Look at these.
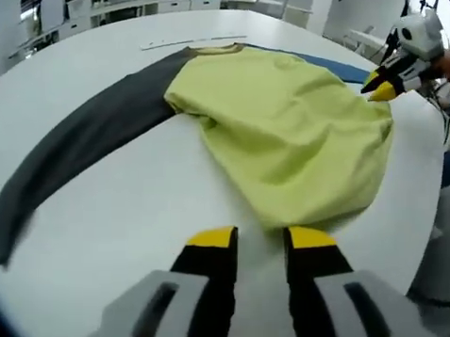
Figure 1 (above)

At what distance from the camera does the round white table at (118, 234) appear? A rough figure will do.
13 centimeters.
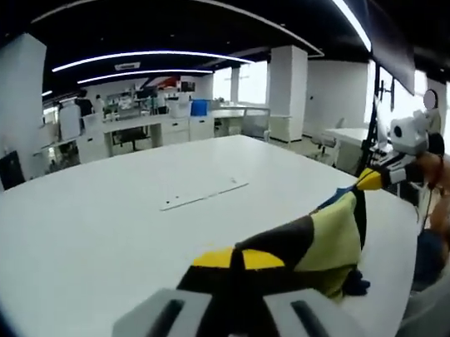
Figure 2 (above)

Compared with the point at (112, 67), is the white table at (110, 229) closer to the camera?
Yep.
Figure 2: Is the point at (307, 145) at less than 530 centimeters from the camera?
Yep.
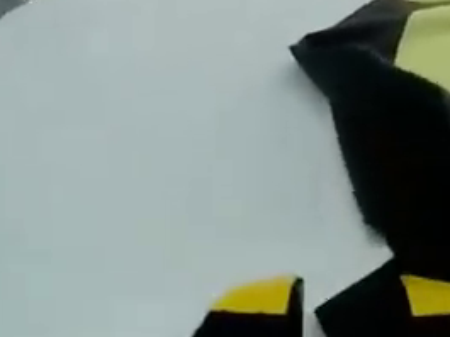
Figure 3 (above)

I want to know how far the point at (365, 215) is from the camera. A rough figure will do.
16 centimeters.
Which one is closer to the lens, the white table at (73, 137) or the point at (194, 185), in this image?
The point at (194, 185).
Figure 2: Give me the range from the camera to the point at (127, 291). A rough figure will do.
21 centimeters.
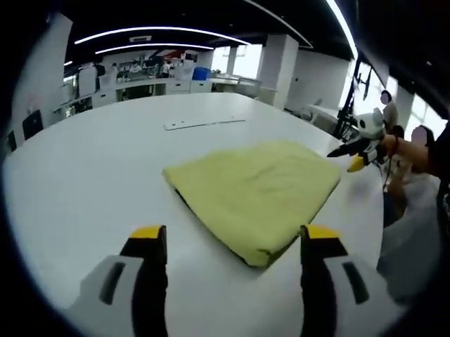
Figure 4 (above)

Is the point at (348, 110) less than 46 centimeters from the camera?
Nope.
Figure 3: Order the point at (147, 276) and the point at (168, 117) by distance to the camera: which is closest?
The point at (147, 276).
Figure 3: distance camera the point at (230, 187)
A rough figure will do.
20 centimeters.
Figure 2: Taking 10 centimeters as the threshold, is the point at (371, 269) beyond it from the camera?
Yep.
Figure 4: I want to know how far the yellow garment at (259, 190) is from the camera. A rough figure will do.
24 centimeters.
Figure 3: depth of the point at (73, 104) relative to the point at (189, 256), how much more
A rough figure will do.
14 centimeters.
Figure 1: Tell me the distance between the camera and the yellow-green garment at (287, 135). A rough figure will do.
17 centimeters.
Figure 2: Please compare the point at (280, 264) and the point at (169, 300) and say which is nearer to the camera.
The point at (169, 300).
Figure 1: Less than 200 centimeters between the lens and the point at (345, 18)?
Nope.
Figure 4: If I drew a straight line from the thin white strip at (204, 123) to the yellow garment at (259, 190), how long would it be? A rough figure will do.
31 centimeters.
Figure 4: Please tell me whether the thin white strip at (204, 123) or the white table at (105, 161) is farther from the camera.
The thin white strip.
